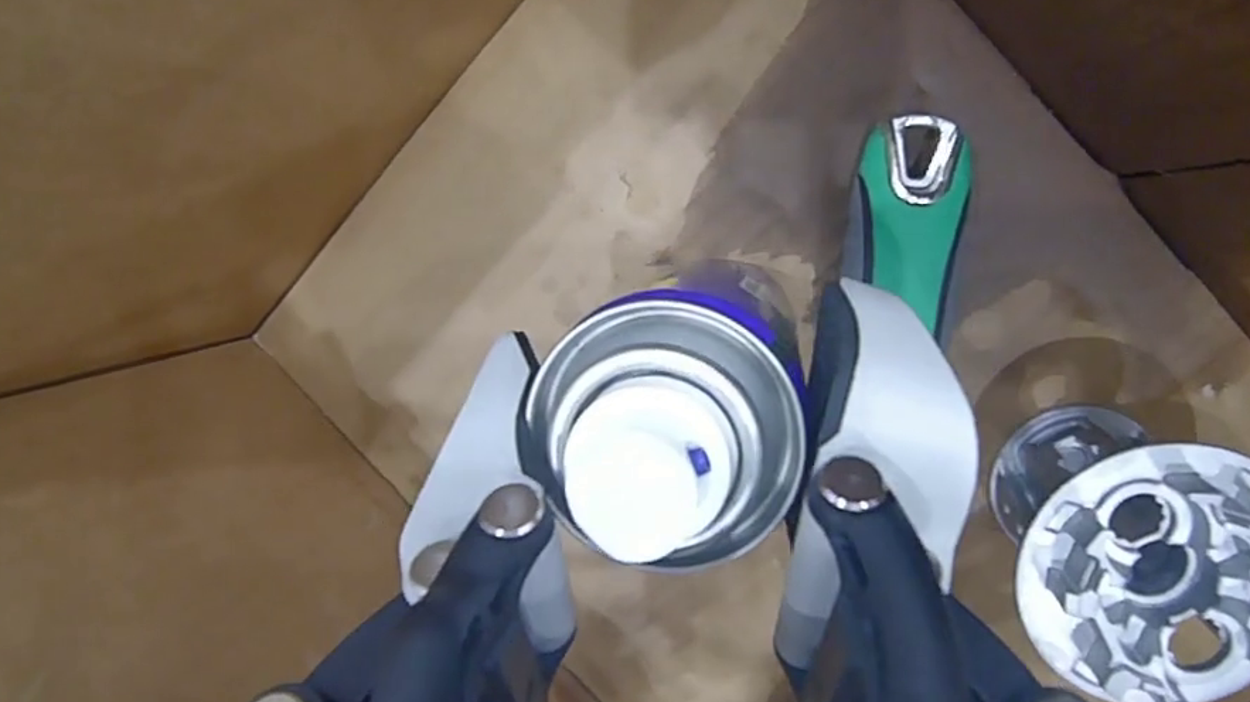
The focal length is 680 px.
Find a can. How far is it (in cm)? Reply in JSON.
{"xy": [663, 423], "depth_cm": 8.6}
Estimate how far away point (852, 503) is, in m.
0.084
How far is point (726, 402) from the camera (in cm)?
9.3
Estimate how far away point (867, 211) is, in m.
0.161
